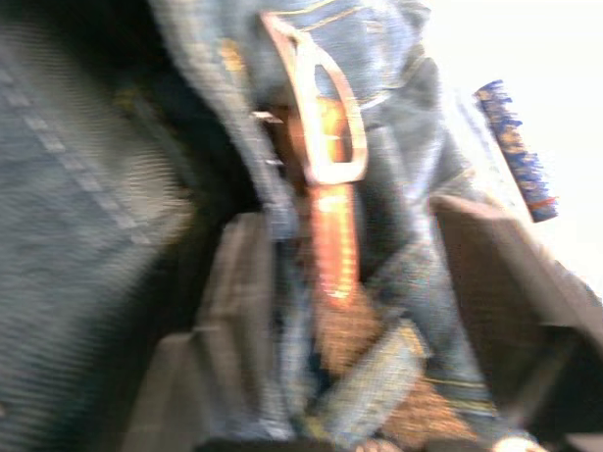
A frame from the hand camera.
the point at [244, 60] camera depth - 10 cm.
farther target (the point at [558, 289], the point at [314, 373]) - The point at [314, 373].
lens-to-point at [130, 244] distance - 8 cm.
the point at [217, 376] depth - 6 cm.
